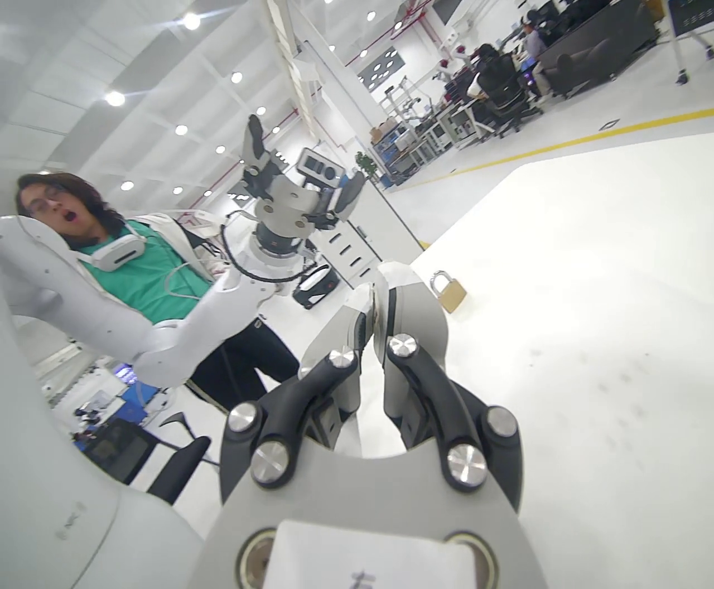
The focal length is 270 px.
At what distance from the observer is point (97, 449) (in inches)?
55.11

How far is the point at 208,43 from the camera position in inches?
133.85

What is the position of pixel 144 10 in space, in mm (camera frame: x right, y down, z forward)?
(-2248, -2830, 2431)

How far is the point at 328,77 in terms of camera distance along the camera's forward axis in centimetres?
470.3

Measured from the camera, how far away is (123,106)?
3211 mm

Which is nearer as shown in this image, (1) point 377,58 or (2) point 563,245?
(2) point 563,245

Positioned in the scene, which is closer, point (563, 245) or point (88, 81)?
point (563, 245)

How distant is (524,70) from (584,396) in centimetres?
551.7

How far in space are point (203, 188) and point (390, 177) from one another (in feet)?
14.503

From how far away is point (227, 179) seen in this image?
621.2 centimetres

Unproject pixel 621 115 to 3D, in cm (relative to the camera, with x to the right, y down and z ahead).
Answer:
(211.9, -132.4, 194.5)

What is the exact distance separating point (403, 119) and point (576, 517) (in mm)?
6861

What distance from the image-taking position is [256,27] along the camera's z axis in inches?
147.80

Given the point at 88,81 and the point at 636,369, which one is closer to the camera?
the point at 636,369

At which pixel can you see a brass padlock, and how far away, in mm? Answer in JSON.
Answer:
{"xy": [449, 291], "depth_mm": 412}

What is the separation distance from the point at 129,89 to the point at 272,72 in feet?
8.850

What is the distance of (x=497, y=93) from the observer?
3.947m

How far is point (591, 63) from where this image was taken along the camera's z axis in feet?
9.318
